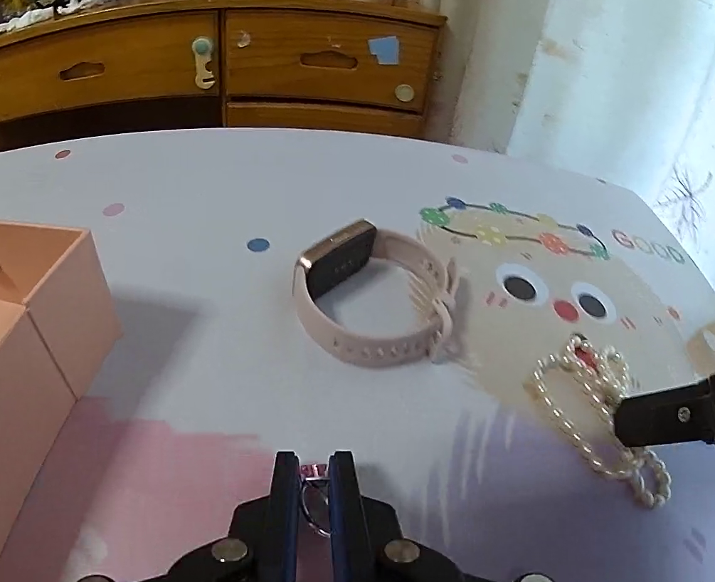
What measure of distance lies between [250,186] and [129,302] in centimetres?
10.4

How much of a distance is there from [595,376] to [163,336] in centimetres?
18.1

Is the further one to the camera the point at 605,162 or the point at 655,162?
the point at 605,162

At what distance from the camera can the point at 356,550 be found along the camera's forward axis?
0.227ft

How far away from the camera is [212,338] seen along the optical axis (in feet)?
0.514

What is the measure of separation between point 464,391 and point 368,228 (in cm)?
7.5

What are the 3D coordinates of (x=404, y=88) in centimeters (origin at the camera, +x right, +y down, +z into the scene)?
(8.4, -33.6, 67.0)

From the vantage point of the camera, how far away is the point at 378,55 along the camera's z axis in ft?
2.061

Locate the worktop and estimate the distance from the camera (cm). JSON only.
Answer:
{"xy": [201, 272], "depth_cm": 18.2}

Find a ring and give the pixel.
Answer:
(316, 503)

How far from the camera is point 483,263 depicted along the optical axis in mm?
216

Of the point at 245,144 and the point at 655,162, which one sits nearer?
the point at 245,144

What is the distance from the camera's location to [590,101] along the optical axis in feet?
1.162

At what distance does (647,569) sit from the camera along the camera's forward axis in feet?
0.359

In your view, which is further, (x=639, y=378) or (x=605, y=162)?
(x=605, y=162)

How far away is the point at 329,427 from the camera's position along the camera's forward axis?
13.7cm

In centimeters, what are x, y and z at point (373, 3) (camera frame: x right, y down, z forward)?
(4.0, -45.4, 58.1)

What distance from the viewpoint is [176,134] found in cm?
28.5

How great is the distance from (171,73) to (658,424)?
0.744m
